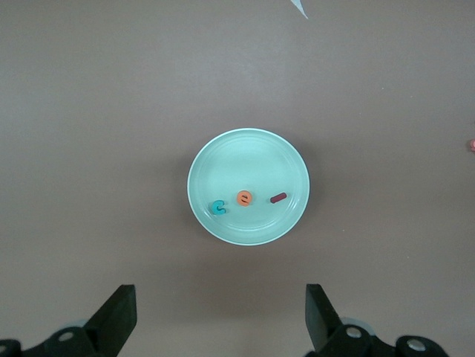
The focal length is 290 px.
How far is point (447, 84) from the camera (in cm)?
44.8
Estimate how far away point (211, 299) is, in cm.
54.7
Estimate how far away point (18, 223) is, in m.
0.510
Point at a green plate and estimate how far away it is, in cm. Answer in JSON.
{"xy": [254, 161], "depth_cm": 47.7}
